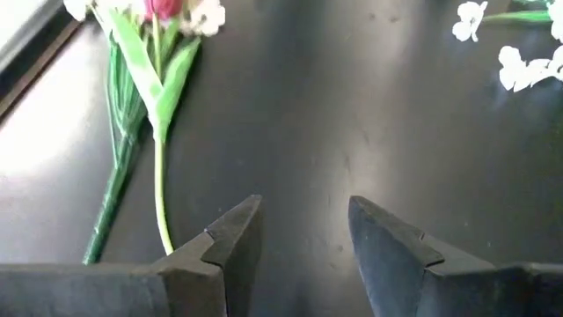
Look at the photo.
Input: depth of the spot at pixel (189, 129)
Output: 227mm
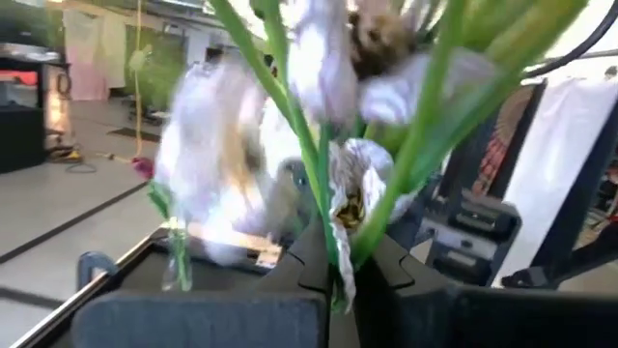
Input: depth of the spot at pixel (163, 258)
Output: 790mm
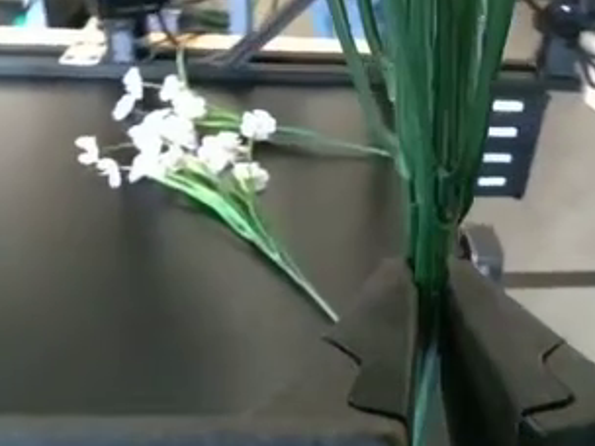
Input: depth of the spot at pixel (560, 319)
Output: 1663mm
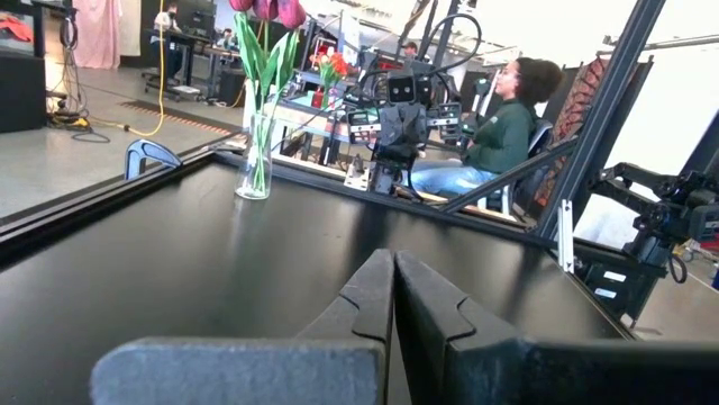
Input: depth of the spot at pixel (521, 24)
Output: 3986mm
